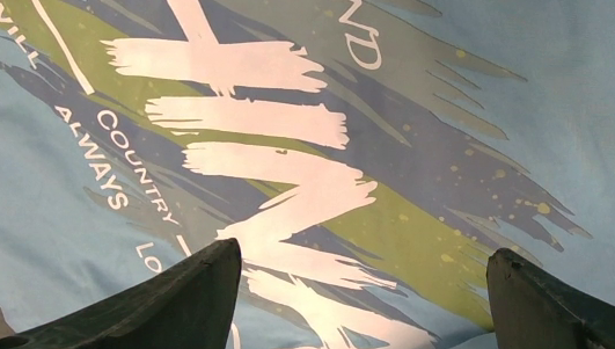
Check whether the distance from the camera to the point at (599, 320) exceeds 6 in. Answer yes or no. No
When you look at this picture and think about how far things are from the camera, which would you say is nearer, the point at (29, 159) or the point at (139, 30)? That would be the point at (139, 30).
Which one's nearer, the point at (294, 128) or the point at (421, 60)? The point at (421, 60) is nearer the lens.
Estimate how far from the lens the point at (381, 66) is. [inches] Approximately 7.9 in.
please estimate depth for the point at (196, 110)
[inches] The camera is 10.1 in from the point at (196, 110).
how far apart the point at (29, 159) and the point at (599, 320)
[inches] Best guess: 13.6 in.
